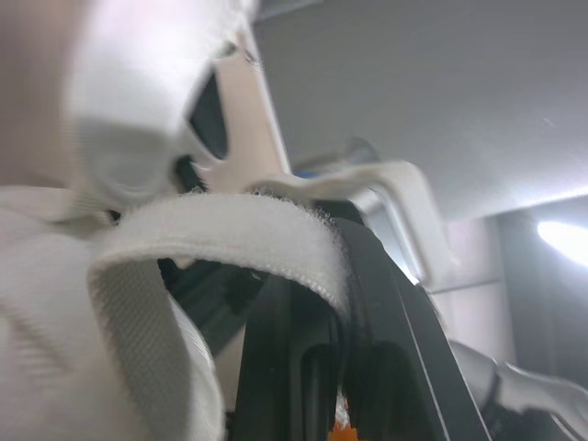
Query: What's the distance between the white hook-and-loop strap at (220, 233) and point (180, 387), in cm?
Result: 3.5 centimeters.
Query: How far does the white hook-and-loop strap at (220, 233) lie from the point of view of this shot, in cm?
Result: 5.6 centimeters.
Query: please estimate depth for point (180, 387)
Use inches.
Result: 2.8 inches.
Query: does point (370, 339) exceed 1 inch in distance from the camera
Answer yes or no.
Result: Yes.
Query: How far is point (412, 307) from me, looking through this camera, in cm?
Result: 6.1 centimeters.
